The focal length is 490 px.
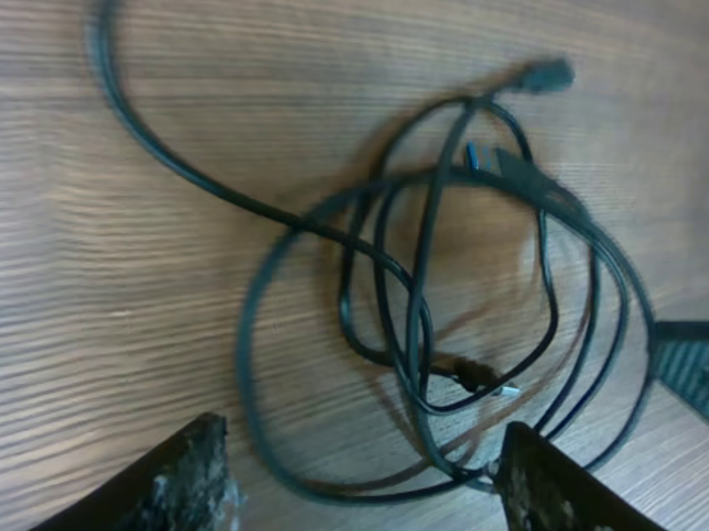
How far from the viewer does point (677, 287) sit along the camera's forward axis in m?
0.294

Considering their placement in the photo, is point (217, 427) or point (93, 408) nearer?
point (217, 427)

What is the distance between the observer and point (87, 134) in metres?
0.122

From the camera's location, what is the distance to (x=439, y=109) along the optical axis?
177 mm

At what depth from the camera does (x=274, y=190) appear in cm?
14.9

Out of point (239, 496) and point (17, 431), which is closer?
point (17, 431)

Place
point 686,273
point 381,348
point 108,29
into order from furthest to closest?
point 686,273 > point 381,348 > point 108,29

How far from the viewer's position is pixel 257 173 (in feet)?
0.478

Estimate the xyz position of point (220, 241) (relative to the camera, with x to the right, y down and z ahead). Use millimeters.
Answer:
(-38, -7, 144)

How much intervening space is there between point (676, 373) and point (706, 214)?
7.22 inches

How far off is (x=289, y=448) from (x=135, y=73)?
122 mm

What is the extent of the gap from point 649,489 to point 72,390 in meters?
0.349

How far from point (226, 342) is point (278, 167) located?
55 millimetres

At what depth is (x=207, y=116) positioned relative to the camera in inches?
5.36

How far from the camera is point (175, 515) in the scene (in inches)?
2.89

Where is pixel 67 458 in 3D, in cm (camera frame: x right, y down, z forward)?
(-7.6, 5.1, 13.1)

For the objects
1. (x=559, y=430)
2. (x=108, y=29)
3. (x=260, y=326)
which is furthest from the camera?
(x=559, y=430)

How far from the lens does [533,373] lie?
0.231 metres

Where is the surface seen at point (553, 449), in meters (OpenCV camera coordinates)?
(0.032, 0.029, 0.077)

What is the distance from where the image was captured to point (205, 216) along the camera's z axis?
14.0 centimetres

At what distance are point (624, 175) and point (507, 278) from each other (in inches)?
3.72

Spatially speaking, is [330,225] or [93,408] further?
[330,225]

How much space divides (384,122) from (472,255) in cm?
6.6
